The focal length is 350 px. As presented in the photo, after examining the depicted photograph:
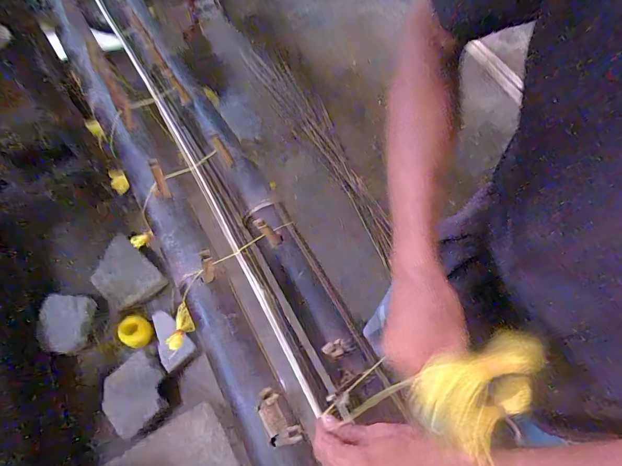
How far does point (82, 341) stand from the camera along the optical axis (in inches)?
48.16

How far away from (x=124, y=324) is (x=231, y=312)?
3.222 feet

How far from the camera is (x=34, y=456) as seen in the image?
100.3 cm

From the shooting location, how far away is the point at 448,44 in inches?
12.83

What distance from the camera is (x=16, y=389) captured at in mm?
1073

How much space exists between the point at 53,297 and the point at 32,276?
95 millimetres

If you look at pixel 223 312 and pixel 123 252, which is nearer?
pixel 223 312

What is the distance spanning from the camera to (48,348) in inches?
45.89

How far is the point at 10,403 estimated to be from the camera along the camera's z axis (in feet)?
3.437

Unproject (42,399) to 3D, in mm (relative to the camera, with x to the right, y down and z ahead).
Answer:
(-838, 520, 1098)

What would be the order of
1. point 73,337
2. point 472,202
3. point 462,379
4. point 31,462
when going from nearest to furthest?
point 462,379 → point 472,202 → point 31,462 → point 73,337

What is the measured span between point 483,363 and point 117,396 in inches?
50.07

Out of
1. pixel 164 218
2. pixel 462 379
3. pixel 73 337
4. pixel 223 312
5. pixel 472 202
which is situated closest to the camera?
pixel 462 379

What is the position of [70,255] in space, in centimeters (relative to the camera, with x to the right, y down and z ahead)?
(-83.7, 7.7, 122.5)

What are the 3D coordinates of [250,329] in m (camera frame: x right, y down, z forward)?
(-0.072, 0.114, 0.416)

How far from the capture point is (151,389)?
117.3 centimetres

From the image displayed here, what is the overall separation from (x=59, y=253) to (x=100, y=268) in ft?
0.468

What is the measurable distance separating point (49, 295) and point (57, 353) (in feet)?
0.643

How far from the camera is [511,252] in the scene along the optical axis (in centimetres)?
31.6

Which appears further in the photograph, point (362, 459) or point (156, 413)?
point (156, 413)

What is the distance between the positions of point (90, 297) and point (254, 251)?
3.708ft

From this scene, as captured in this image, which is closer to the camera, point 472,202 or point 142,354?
point 472,202

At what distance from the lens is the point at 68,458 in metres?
1.012
